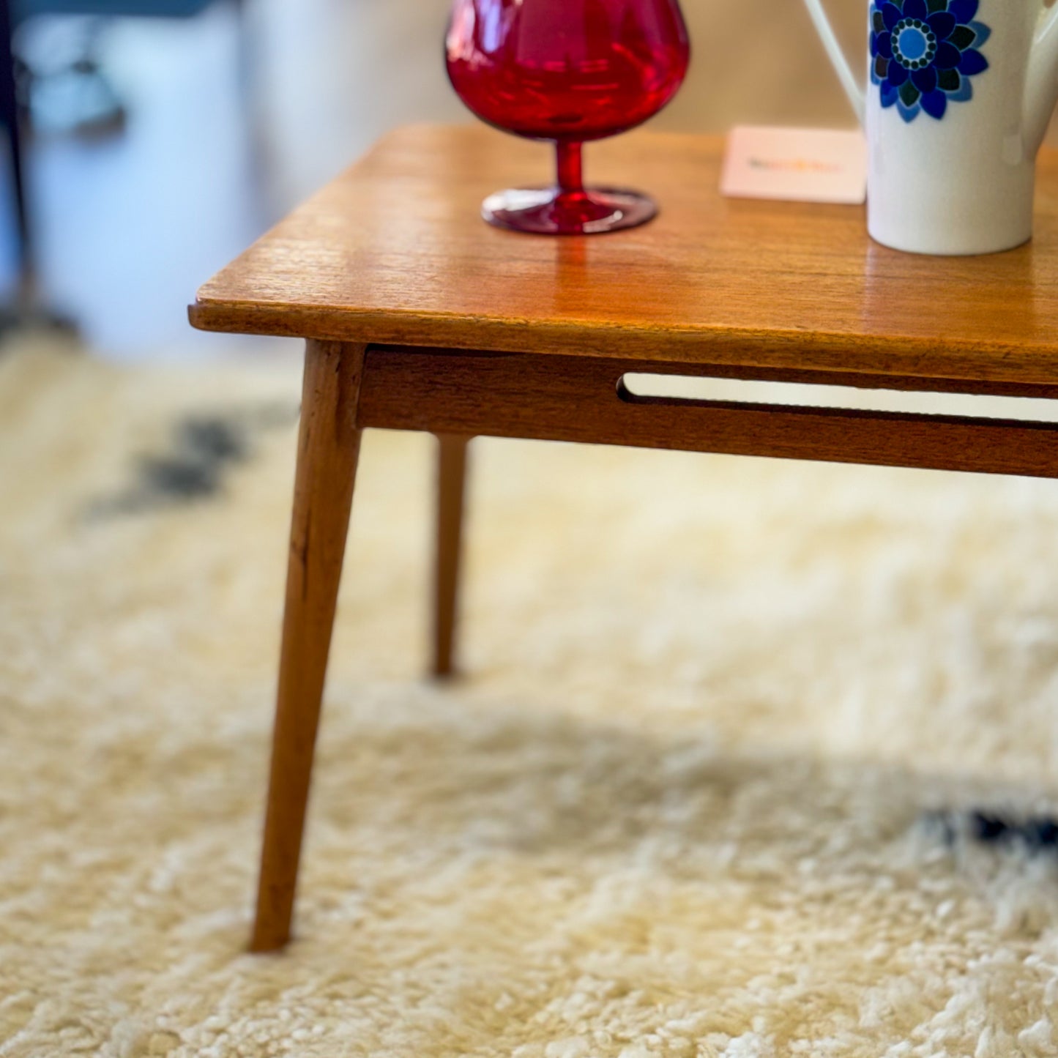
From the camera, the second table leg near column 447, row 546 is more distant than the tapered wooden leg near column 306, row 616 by 0.36 metres.
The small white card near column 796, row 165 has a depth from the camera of 1.45 metres.
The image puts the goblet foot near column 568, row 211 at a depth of 1.38 metres.
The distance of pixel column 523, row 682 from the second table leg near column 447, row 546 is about 0.13 metres.
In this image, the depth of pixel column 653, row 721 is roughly 1.65 metres.
